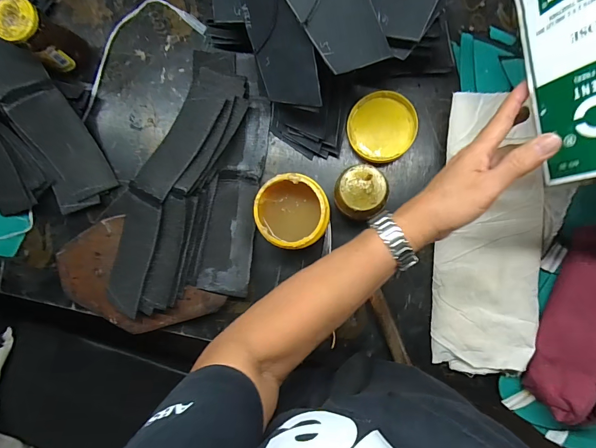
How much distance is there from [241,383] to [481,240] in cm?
33.9

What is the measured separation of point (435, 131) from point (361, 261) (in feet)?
0.909

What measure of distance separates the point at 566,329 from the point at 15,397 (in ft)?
3.887

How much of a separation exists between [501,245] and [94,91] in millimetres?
615

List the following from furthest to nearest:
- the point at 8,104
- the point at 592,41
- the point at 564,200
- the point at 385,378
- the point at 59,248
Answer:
the point at 59,248
the point at 8,104
the point at 564,200
the point at 385,378
the point at 592,41

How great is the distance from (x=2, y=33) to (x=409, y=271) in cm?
60.2

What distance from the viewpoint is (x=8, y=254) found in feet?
1.799

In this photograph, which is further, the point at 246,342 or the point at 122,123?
the point at 122,123

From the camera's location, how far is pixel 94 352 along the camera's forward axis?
1.087 metres

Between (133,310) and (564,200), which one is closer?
(564,200)

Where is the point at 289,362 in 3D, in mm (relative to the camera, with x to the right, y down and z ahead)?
(-8, 129, 320)

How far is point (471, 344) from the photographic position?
0.443 m

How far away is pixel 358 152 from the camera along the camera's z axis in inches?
18.85

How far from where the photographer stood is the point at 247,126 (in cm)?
50.6

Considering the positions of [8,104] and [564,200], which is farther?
[8,104]

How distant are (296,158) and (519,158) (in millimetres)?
298

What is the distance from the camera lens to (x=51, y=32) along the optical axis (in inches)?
18.66

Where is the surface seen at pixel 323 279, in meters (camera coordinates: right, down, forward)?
(0.023, 0.051, 0.316)

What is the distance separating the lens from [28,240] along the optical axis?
1.805ft

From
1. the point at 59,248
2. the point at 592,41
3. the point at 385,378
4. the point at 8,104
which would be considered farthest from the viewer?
the point at 59,248

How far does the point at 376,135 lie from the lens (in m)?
0.486

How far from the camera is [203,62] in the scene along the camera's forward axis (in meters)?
0.496

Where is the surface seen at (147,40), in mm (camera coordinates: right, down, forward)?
(-226, -276, 530)
